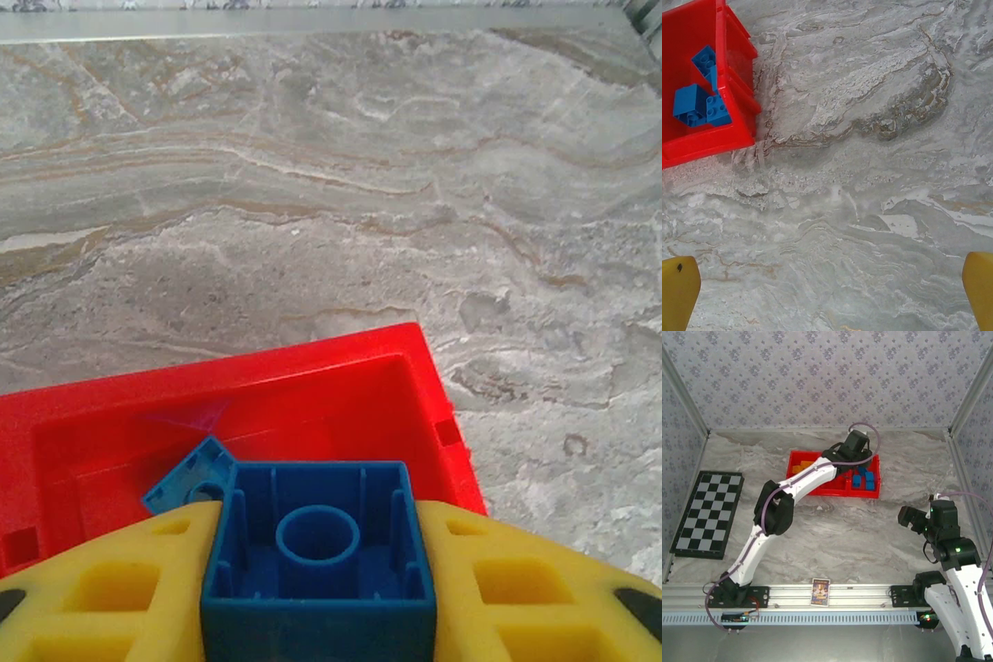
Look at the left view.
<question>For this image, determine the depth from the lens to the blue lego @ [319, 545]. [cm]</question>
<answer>about 8.9 cm</answer>
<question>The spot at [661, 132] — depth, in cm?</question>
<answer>about 38.3 cm</answer>
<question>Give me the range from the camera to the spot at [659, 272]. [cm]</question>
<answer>about 32.9 cm</answer>
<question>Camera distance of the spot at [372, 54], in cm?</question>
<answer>about 32.3 cm</answer>
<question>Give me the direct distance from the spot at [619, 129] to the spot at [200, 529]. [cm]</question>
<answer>about 39.7 cm</answer>
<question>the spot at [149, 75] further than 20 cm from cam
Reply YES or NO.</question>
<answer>YES</answer>
